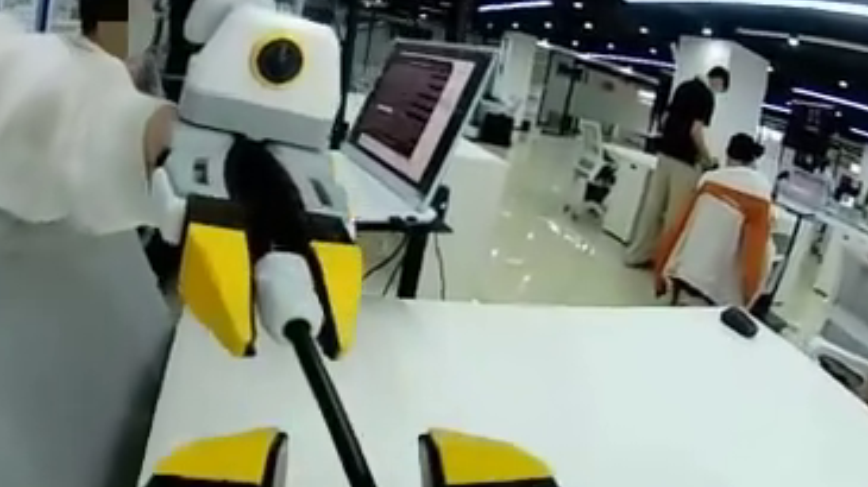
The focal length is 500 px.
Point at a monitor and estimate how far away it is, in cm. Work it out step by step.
Location: (412, 119)
Opposite edges: (382, 179), (448, 45)
Size in the image = sqrt((448 - 382)^2 + (179 - 45)^2) = 149 px
Actual size: about 23.6 cm
Distance from the camera = focal length * actual size / size in the image = 500 * 23.6 / 149 = 79.2 cm
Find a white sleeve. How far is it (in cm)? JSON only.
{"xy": [5, 115], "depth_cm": 26.5}
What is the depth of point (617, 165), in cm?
416.1
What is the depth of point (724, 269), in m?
2.128
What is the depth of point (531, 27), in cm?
547.0
